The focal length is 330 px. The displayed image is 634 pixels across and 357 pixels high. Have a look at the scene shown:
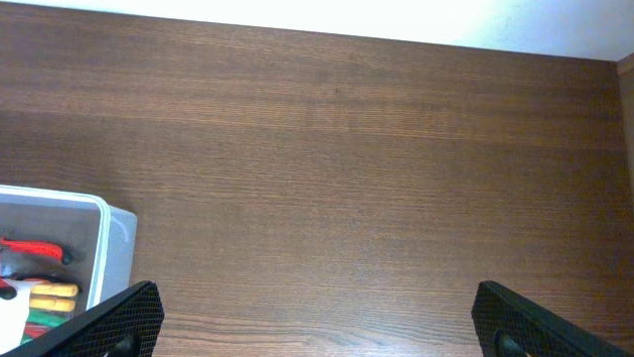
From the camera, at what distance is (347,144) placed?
45.2 centimetres

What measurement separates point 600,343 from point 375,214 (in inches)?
14.95

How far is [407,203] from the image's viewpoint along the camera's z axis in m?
0.447

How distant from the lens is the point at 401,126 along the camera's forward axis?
46.6 centimetres

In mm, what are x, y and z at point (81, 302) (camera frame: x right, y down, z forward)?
(-278, 145, 378)

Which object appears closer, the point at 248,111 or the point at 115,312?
the point at 115,312

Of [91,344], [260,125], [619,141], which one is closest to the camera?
[91,344]

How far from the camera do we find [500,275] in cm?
44.5

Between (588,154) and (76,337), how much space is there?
0.632 metres

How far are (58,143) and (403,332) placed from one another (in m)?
0.500

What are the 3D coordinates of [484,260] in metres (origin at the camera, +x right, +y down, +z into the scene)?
(0.229, 0.112, 0.446)

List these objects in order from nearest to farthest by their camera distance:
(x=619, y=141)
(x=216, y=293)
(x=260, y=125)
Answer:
(x=216, y=293) < (x=260, y=125) < (x=619, y=141)

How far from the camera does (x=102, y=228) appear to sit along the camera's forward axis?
0.307 m

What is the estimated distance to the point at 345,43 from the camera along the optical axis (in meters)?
0.479

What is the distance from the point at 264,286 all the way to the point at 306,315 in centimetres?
6.3

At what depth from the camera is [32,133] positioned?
15.98 inches

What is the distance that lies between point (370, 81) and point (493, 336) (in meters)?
0.429

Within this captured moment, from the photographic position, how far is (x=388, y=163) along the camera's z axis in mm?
454

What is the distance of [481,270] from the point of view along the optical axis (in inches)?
17.43

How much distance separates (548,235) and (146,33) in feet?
2.073

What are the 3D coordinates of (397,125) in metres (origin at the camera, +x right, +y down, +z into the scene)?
(0.114, -0.075, 0.466)

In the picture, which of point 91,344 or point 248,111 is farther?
point 248,111

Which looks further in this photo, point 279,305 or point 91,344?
point 279,305
